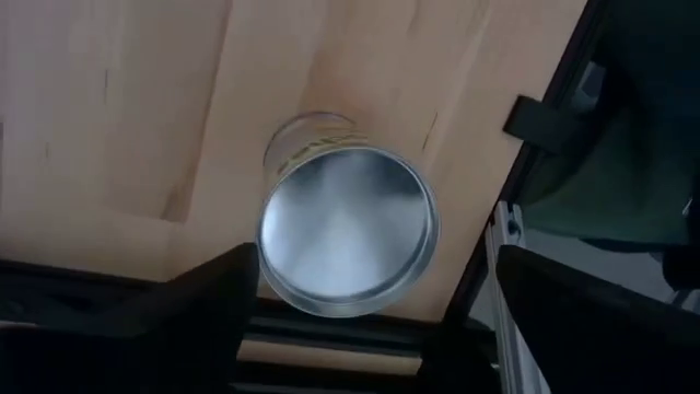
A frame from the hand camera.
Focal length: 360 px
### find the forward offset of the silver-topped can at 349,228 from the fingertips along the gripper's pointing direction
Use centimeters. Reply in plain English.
Along the tool axis, the silver-topped can at 349,228 sits beyond the tool tip by 2.1 centimeters.

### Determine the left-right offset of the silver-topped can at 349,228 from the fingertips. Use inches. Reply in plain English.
Seen from the wrist camera, the silver-topped can at 349,228 is offset from the fingertips by 0.4 inches to the left.

